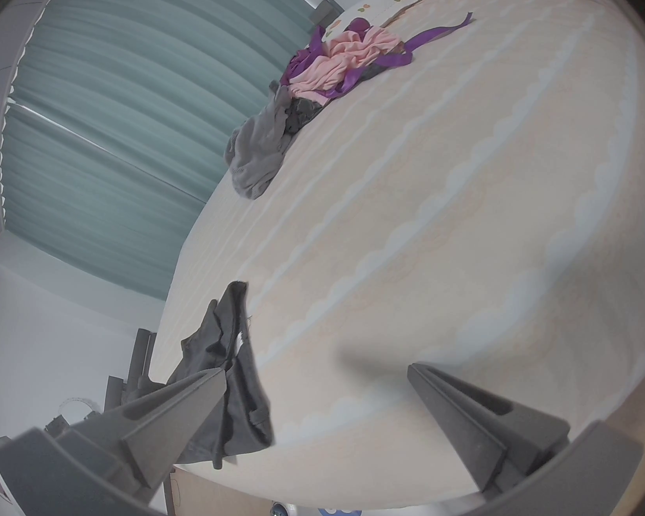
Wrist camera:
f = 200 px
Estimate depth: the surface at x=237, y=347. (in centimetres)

approximately 21.8 cm

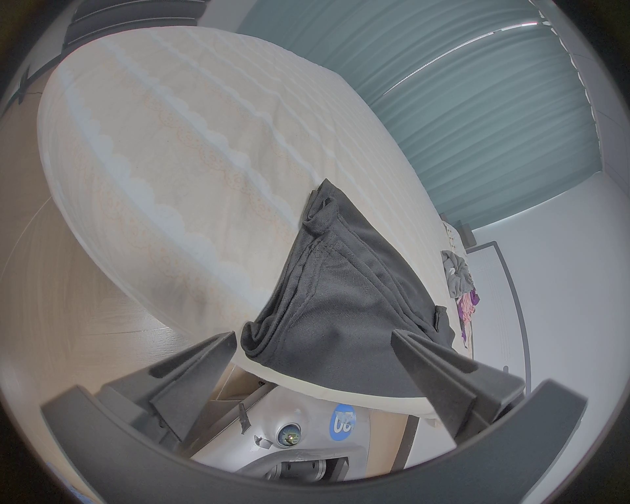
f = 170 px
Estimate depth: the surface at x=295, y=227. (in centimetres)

approximately 14.9 cm

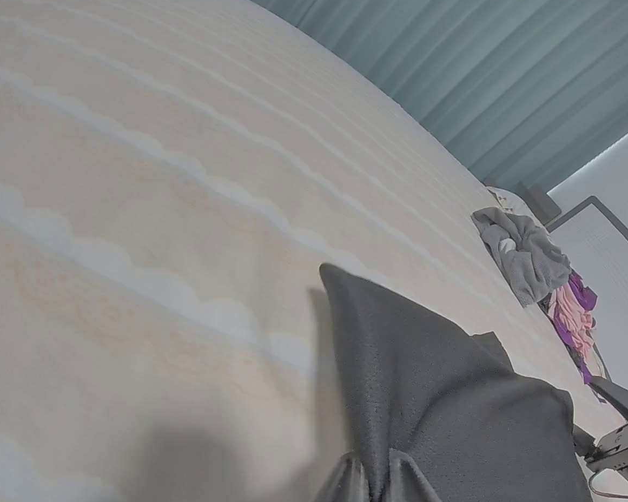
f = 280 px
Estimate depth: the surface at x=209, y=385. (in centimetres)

approximately 9.0 cm

